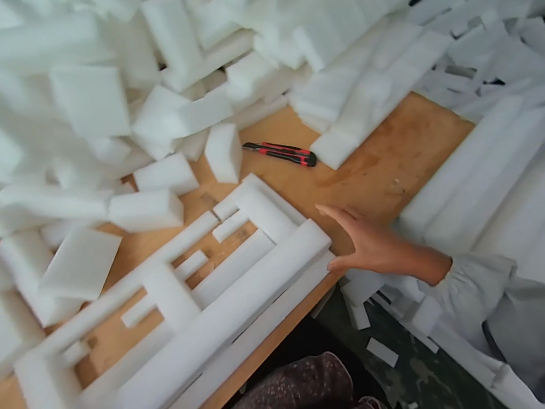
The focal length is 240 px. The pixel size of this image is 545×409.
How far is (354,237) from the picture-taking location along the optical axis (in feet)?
1.15

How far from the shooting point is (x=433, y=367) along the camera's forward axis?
90.1 cm

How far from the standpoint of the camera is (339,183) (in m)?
0.55

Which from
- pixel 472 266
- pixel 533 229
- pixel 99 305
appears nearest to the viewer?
pixel 472 266

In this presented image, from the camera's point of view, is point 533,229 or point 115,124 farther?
point 533,229

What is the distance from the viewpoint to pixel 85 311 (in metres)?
0.42

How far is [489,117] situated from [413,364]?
89.7 centimetres

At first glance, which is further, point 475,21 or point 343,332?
point 475,21

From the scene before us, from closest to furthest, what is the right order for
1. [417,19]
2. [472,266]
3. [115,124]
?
[472,266]
[115,124]
[417,19]

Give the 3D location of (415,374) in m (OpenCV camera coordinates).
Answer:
(0.540, 0.645, 0.907)

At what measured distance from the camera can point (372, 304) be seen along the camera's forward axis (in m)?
1.00

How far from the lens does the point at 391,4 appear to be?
0.56 meters

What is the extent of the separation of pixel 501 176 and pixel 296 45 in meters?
0.56

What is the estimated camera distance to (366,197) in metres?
0.53

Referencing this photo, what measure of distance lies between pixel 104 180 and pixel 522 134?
0.96 meters

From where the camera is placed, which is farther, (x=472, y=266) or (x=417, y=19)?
(x=417, y=19)

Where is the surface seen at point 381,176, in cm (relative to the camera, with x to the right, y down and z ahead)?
(25.3, -6.4, 55.4)

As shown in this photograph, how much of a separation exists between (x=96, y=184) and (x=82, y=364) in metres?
0.32

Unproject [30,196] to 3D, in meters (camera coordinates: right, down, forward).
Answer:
(-0.479, -0.015, 0.473)

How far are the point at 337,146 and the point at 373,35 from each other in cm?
23.9

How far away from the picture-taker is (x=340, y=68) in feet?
1.48

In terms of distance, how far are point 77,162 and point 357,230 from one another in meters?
0.51

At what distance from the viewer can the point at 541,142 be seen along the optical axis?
0.59m
